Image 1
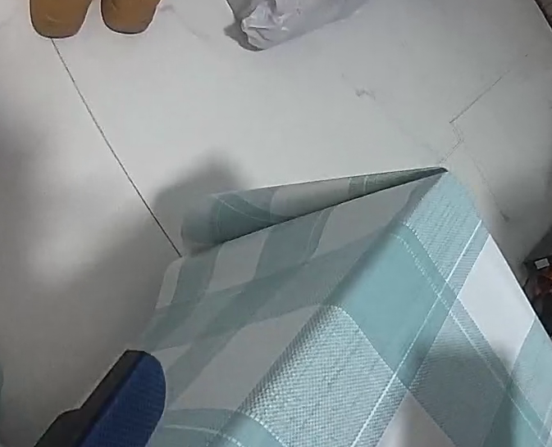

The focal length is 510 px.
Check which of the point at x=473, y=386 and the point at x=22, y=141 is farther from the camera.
The point at x=22, y=141 is more distant.
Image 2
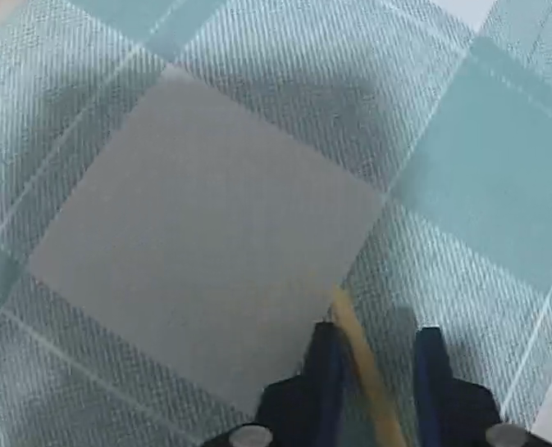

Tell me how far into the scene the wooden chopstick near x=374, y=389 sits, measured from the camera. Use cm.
10.2 cm, roughly.
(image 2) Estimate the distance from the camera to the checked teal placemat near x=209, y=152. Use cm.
Close to 11.2 cm.
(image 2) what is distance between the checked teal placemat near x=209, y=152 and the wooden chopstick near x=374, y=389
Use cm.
That's roughly 6.3 cm.
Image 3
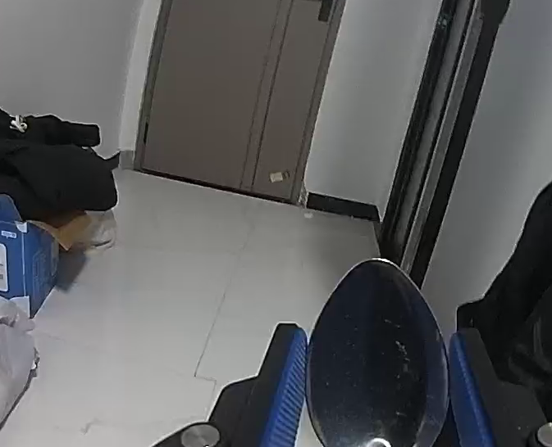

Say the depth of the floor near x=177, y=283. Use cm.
Close to 125.1 cm.
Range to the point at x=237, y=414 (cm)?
It's 8.9 cm away.
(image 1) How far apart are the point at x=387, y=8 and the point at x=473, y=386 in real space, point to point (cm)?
I'd say 89.7 cm.
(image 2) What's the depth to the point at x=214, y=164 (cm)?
The depth is 11.2 cm.
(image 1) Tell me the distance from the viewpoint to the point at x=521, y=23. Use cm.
I'd estimate 145.6 cm.
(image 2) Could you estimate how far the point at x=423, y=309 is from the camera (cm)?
The camera is 10.9 cm from the point at x=423, y=309.
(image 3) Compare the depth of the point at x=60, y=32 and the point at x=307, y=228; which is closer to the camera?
Closer: the point at x=60, y=32
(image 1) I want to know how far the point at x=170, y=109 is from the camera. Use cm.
About 58.5 cm.
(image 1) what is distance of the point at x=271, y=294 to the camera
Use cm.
24.6 cm from the camera.
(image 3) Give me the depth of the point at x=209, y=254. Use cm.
Estimated at 145.4 cm.
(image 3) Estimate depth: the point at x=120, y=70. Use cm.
Approximately 181.3 cm.
